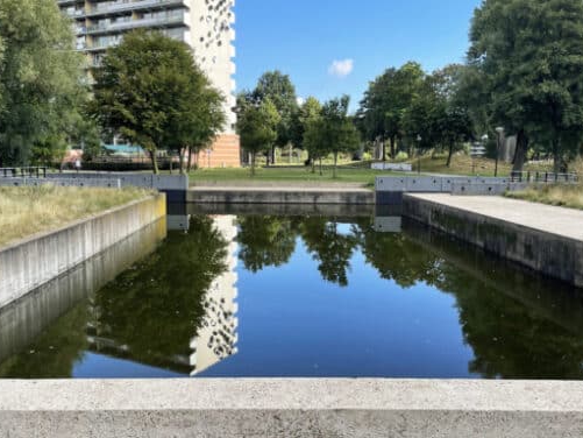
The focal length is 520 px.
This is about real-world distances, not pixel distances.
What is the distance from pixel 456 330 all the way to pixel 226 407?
6314 millimetres

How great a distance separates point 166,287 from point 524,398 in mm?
9056

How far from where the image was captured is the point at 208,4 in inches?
2737

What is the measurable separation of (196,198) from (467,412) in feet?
95.4

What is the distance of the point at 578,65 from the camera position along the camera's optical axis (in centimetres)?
3143

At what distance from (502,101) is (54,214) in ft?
94.5

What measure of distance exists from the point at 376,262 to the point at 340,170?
4256cm

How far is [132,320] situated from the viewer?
8944 millimetres

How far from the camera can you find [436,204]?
2099cm

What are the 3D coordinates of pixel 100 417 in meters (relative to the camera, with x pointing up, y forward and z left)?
(-1.11, 2.93, 1.07)

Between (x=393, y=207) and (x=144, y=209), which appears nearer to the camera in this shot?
(x=144, y=209)

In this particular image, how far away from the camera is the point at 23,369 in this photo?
679 cm

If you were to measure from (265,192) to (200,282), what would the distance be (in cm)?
1915

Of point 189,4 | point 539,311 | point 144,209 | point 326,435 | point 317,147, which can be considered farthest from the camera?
point 189,4

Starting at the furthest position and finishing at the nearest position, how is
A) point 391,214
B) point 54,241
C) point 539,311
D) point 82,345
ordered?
point 391,214 > point 54,241 > point 539,311 > point 82,345

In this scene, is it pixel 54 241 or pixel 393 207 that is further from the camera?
pixel 393 207

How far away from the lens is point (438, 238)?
744 inches

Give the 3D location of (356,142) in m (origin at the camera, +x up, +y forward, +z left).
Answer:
(5.93, 40.77, -5.07)

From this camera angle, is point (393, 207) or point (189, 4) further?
point (189, 4)

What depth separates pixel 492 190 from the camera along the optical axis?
2782cm

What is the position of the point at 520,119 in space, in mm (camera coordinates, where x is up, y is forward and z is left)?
(6320, 33279, -14561)

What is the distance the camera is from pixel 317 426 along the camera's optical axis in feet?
9.76

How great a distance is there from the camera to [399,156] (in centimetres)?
7878
